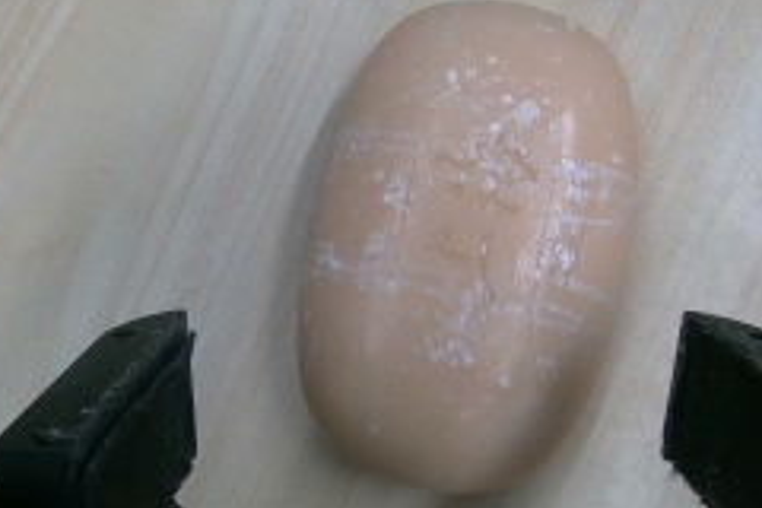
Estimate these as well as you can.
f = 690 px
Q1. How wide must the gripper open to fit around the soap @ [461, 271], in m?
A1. 0.056

